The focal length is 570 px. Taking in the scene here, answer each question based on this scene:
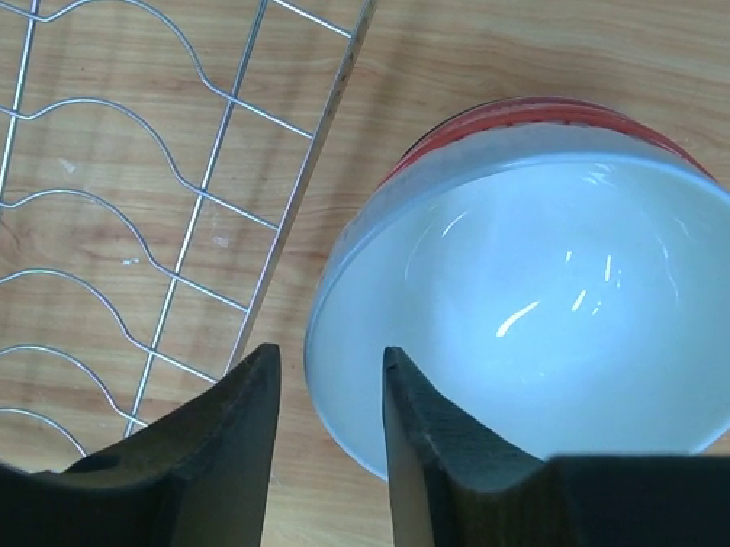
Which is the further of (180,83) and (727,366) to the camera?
(180,83)

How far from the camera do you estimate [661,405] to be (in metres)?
0.17

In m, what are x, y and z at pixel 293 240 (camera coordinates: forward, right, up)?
(0.277, -0.035, 0.016)

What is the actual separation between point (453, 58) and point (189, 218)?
0.474 ft

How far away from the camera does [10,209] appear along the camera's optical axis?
0.28m

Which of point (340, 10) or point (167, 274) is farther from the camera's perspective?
point (167, 274)

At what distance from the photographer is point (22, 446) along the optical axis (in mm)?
328

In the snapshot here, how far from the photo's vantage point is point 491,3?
0.24 meters

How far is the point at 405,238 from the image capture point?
175 mm

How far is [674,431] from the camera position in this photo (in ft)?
0.53

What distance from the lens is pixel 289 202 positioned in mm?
271

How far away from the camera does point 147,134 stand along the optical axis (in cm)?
26.7

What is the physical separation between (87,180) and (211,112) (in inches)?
2.89

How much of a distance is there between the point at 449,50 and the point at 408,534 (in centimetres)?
21.3

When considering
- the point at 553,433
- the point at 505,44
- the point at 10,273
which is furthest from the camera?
the point at 10,273

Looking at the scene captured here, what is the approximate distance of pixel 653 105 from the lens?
246 mm

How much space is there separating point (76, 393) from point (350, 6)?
0.826ft

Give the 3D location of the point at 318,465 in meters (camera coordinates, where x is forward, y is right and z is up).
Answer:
(0.315, -0.026, -0.108)

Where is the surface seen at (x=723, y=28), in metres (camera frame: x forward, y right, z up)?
(0.235, 0.148, 0.101)

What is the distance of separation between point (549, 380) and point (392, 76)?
0.15 metres

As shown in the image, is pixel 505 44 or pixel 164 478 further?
pixel 505 44

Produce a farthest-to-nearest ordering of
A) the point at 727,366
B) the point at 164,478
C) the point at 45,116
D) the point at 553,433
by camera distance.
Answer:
the point at 45,116, the point at 553,433, the point at 727,366, the point at 164,478

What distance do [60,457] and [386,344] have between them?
0.26 meters
